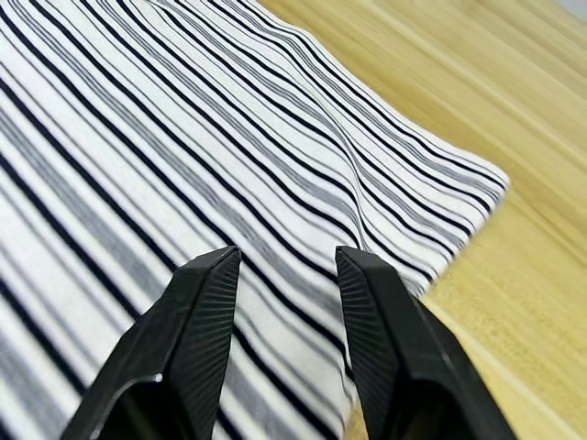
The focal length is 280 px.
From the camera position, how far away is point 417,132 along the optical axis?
0.182 meters

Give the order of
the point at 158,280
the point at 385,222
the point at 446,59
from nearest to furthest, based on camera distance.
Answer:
1. the point at 158,280
2. the point at 385,222
3. the point at 446,59

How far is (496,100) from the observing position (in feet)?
0.788

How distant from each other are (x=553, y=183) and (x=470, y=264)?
0.122 meters

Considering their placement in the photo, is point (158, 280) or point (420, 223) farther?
point (420, 223)

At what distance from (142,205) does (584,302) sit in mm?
222

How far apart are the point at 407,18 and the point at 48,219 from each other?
13.71 inches

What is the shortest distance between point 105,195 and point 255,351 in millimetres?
86

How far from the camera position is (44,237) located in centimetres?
9.8

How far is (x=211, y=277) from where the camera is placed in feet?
0.243

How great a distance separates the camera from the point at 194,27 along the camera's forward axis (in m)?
0.185

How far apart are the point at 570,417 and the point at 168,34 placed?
286 mm

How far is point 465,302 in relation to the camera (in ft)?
0.412

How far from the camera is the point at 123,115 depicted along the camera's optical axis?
0.446 ft

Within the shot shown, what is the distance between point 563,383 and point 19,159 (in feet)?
0.800

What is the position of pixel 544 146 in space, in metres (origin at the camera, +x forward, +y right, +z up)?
(0.221, 0.201, 0.072)

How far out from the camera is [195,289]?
6.9cm

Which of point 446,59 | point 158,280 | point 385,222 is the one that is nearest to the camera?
point 158,280

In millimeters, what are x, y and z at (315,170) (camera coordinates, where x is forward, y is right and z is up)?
(142, 11, 34)

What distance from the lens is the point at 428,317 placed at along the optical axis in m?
0.061

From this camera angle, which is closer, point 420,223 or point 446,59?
point 420,223

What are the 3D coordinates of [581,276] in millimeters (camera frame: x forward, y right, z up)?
(152, 160, -22)

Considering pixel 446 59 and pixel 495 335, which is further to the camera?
pixel 446 59
